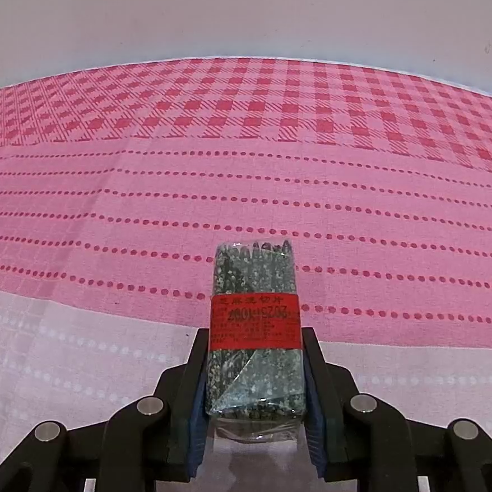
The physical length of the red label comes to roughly 26 millimetres.
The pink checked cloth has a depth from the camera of 149 millimetres.
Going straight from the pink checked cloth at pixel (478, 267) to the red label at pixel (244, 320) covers 128 millimetres.
